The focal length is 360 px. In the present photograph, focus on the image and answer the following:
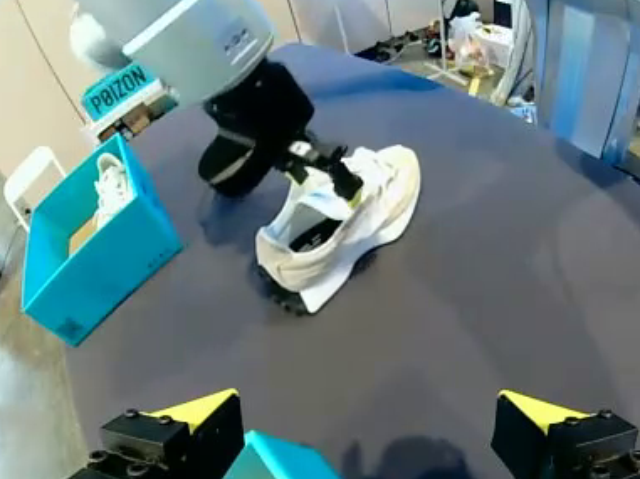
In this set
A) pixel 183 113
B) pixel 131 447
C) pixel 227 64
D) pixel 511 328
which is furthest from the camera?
pixel 183 113

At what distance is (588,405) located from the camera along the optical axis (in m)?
0.274

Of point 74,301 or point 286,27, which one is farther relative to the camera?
point 286,27

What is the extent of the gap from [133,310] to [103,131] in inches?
60.18

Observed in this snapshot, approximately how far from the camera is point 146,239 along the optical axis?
0.548 m

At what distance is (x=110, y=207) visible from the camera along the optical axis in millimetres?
607

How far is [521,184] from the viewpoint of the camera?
48.7 centimetres

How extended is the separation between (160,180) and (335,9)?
6.821 ft

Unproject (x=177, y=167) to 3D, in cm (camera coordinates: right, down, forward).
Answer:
(-34.5, -17.4, 79.4)

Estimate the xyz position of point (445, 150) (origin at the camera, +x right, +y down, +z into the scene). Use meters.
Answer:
(0.214, -0.157, 0.575)

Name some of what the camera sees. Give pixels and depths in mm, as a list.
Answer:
- sneaker [341, 212]: 415 mm

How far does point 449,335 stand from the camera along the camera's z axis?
38.2 cm

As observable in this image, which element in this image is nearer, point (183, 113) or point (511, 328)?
point (511, 328)

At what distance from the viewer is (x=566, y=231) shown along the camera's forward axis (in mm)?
415

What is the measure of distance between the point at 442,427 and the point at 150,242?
0.513 m

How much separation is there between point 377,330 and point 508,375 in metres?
0.165

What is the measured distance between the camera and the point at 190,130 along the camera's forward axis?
35.50 inches

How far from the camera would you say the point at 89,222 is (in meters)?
0.778
